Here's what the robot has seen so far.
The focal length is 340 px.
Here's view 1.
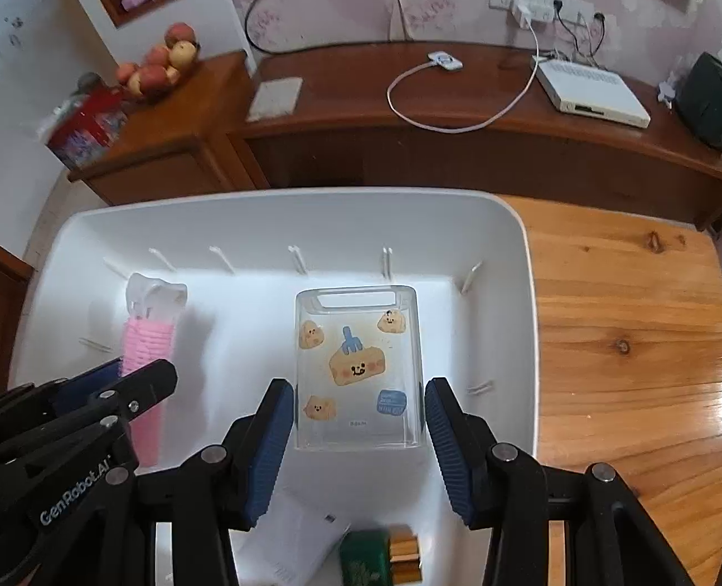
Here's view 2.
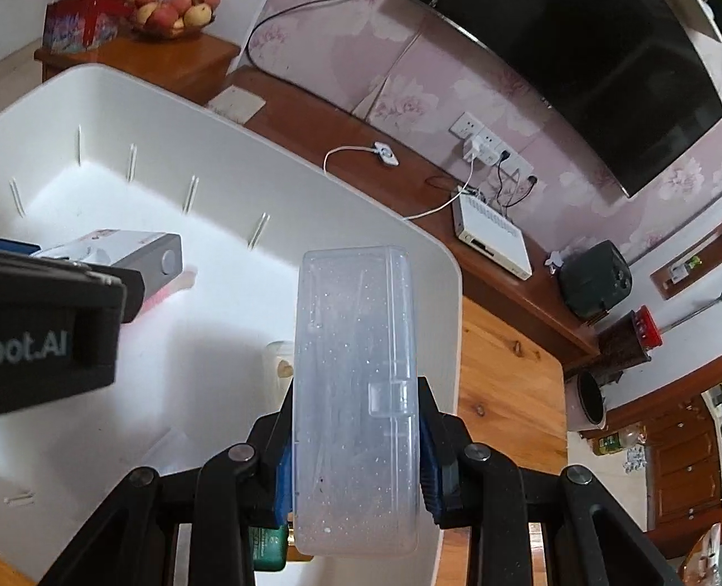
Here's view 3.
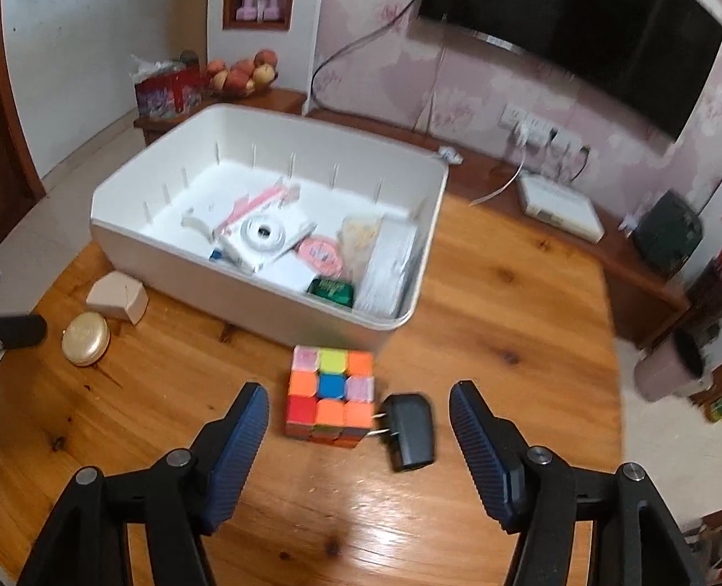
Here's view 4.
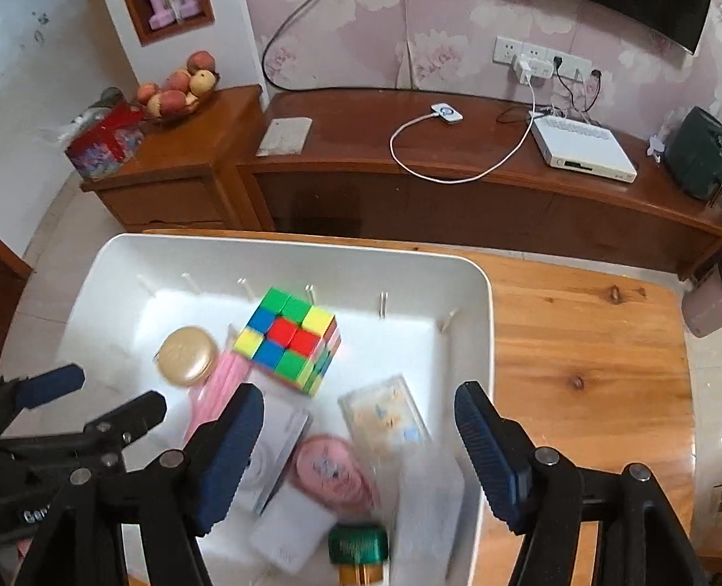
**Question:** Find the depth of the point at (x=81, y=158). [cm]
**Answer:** 62.2 centimeters

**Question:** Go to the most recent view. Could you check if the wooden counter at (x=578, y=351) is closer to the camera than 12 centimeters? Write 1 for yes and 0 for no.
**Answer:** 0

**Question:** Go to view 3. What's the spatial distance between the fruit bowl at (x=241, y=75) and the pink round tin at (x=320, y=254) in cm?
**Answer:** 92.6 centimeters

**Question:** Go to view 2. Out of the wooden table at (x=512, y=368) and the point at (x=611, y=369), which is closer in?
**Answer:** the wooden table at (x=512, y=368)

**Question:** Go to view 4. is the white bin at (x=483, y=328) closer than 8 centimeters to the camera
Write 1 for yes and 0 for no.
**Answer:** 0

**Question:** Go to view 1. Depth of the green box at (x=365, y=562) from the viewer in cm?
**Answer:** 13.4 centimeters

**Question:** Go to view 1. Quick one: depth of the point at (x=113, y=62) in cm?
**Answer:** 70.0 centimeters

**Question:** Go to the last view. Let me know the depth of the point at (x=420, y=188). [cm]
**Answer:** 86.2 centimeters

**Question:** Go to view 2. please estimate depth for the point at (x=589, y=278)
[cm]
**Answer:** 111.5 centimeters

